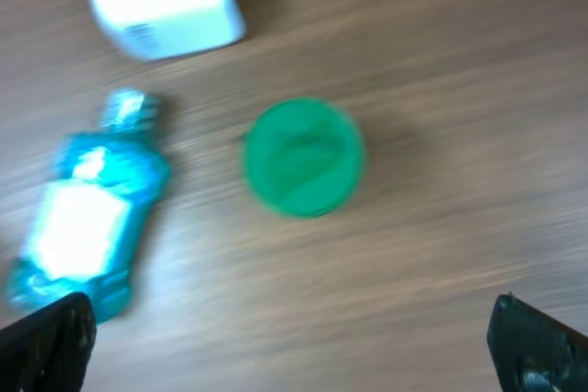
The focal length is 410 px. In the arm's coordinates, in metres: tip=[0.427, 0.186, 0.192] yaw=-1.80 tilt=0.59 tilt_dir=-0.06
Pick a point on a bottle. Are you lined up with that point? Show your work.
Bottle: at (103, 194)
Going straight down, the gripper lands at: (325, 255)
Gap right in the image ≈ -0.156 m
Gap up in the image ≈ 0.042 m
Image right, in the arm's axes = (cos(yaw), sin(yaw)) = (cos(-1.80), sin(-1.80)) = (-0.227, -0.974)
Image up, in the arm's axes = (-sin(yaw), cos(yaw)) = (0.974, -0.227)
Move = gap right × image right + gap up × image up = -0.156 × (-0.227, -0.974) + 0.042 × (0.974, -0.227) = (0.076, 0.142) m
Target = tip + move = (0.427, 0.186) + (0.076, 0.142) = (0.503, 0.328) m
Length of the move = √(0.076² + 0.142²) = 0.161 m
Lined up (within 0.02 m)? 0.161 ≥ 0.02, so no
